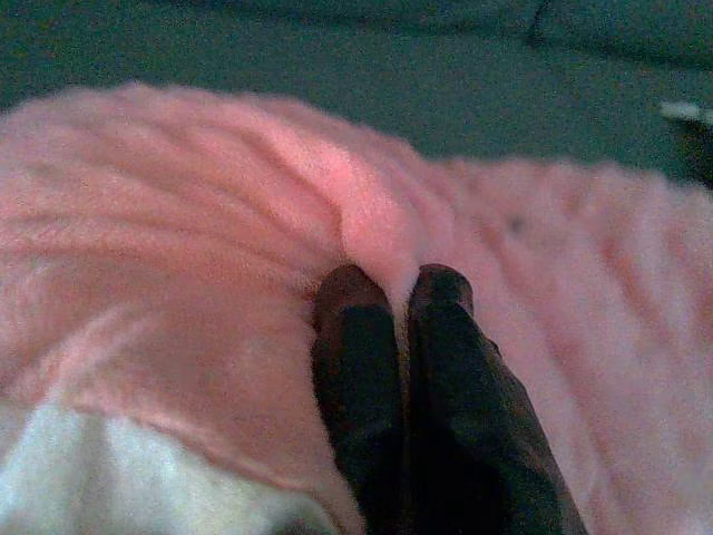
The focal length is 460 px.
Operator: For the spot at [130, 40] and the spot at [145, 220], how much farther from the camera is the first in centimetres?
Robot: 20.2 cm
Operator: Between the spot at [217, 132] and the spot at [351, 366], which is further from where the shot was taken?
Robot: the spot at [217, 132]
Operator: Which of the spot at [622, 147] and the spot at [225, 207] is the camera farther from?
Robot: the spot at [622, 147]
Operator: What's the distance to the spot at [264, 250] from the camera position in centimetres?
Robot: 9.4 cm
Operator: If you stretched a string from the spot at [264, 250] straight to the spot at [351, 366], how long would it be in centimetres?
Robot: 4.2 cm
